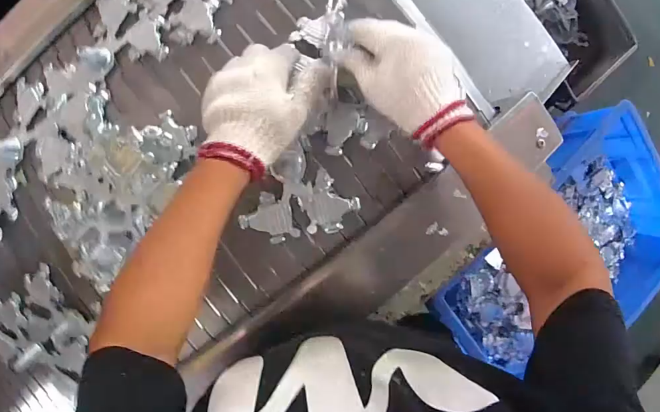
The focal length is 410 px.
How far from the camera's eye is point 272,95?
386 millimetres

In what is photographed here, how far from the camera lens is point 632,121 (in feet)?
1.913

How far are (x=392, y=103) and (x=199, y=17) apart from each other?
0.938ft

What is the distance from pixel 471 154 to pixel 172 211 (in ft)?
0.925

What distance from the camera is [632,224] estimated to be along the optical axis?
73.6 cm

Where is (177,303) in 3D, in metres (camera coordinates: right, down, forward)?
(-0.133, 0.087, 0.334)

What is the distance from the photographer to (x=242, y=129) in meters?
0.379

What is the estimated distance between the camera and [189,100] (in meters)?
0.494

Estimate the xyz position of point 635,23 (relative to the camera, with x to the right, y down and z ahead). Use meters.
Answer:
(1.900, -1.058, 1.760)

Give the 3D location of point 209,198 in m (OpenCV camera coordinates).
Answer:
(-0.112, -0.007, 0.366)

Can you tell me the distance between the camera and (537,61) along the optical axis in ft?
2.595

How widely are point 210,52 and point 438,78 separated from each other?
0.294 m

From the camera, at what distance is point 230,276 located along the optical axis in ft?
1.716

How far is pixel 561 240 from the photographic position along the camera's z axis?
0.312m

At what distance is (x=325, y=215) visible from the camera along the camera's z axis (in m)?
0.511
